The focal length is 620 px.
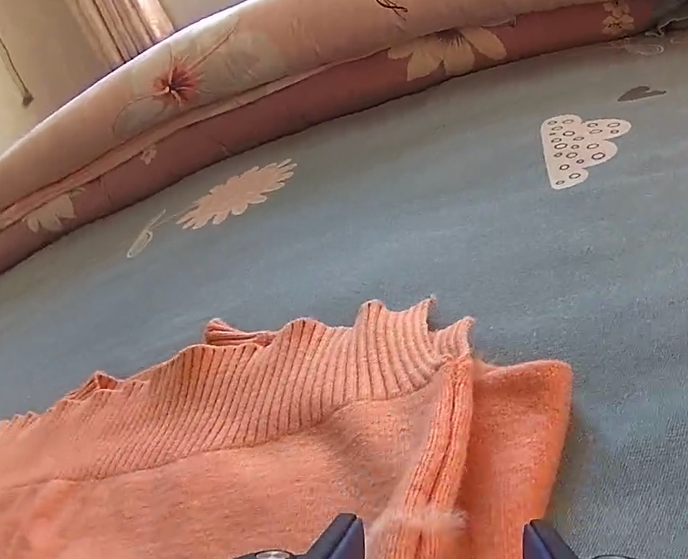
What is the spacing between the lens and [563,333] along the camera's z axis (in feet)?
0.88

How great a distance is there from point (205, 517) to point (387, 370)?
0.10 m

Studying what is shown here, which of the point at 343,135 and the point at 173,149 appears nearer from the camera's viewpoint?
the point at 343,135

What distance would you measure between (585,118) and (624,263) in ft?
0.73

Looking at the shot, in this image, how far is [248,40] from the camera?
763 mm

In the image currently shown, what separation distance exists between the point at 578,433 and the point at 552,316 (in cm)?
7.6

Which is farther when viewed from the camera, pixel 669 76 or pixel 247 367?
pixel 669 76

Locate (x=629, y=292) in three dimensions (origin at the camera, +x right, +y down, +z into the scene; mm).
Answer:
(132, 3, 269)

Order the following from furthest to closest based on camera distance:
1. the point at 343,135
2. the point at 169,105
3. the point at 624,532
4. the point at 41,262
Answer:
the point at 41,262 > the point at 169,105 > the point at 343,135 > the point at 624,532

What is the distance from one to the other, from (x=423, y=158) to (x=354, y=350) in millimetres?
277

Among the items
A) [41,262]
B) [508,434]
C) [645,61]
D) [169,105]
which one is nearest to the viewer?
[508,434]

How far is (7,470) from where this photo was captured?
0.38 m

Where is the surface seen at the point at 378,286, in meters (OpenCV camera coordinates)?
(0.020, 0.004, 0.372)

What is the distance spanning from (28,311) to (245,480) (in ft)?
2.09

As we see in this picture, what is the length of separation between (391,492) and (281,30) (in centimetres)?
67.3

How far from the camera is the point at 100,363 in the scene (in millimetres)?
486

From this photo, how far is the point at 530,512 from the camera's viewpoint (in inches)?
7.20

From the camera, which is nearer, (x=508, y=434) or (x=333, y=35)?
(x=508, y=434)

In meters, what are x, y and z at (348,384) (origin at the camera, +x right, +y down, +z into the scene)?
(0.002, 0.047, 0.275)

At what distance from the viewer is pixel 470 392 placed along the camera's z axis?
227 mm

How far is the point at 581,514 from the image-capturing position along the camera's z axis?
188 mm

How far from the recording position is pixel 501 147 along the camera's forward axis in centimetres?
47.7

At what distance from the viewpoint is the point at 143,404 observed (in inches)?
14.30
